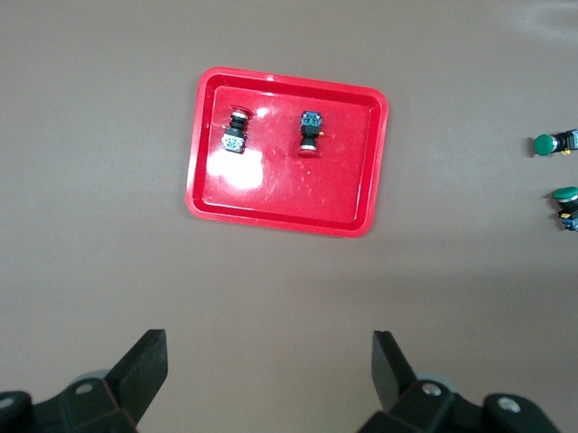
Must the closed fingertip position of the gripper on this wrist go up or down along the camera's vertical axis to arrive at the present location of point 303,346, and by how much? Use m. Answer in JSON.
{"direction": "down", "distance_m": 0.179}

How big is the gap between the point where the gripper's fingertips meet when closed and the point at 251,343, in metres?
0.532

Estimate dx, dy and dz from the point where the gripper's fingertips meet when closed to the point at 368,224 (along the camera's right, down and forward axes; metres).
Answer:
(0.146, -0.055, 0.462)

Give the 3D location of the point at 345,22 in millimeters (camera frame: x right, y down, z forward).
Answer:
(97, -358, 626)

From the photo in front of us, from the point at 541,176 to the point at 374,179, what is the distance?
1.076 ft

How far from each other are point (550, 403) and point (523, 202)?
406 mm

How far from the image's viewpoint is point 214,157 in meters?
0.636

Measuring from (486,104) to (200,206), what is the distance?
0.558 metres

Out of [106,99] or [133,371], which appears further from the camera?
[106,99]

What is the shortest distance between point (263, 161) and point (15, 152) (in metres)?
0.446

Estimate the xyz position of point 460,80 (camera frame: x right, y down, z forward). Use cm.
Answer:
(31.0, -25.7, 63.9)

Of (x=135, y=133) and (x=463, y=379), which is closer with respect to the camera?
(x=135, y=133)

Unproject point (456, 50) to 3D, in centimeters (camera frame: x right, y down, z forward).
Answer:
(30.1, -31.2, 63.5)

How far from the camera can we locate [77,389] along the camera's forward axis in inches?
4.06

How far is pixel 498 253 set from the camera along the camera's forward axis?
665mm

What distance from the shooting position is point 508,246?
66.5 cm

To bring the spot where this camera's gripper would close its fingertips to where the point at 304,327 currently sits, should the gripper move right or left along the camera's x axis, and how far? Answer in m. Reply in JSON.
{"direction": "right", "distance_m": 0.035}

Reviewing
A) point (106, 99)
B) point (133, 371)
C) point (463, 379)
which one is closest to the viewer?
point (133, 371)

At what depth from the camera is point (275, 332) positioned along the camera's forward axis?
663mm

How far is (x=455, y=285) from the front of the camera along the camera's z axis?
2.189 feet

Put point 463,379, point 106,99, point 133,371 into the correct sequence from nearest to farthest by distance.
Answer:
point 133,371 < point 106,99 < point 463,379

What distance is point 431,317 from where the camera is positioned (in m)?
0.670

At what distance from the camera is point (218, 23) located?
0.620 m

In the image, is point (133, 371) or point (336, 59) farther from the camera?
point (336, 59)

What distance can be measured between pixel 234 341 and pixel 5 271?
1.445ft

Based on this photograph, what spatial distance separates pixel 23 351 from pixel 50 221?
25.2 centimetres

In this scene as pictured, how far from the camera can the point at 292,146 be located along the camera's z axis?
25.16 inches
